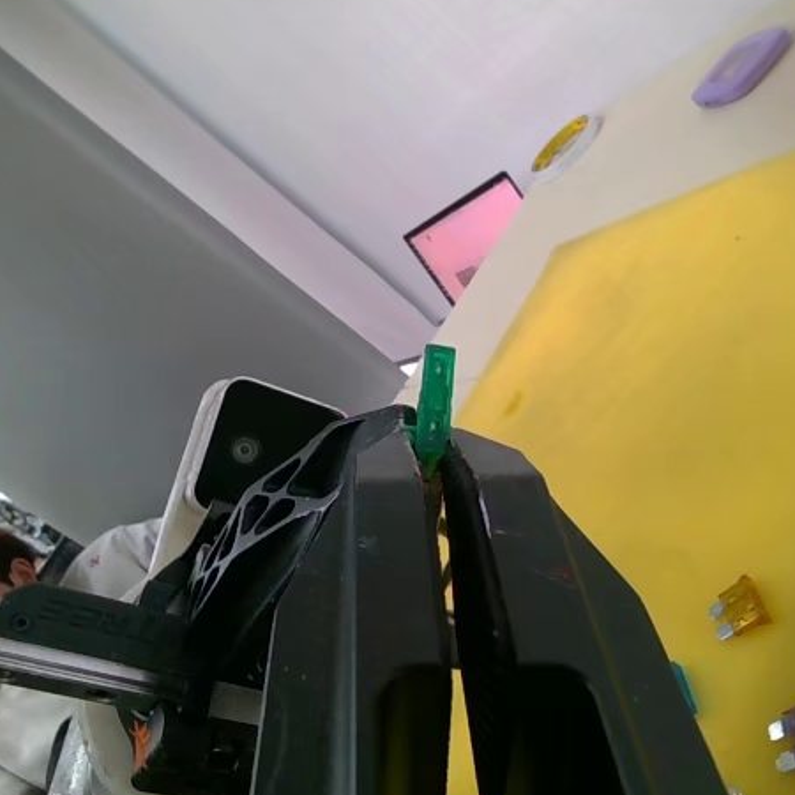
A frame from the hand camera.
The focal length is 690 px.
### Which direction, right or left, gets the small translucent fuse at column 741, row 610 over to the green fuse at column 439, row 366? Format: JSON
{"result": "left"}

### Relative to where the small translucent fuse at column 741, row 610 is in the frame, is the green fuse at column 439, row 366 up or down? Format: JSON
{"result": "up"}

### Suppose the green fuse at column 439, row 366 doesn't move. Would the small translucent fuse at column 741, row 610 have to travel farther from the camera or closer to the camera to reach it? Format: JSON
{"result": "closer"}

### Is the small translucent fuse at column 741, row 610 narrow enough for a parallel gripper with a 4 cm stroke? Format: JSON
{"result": true}

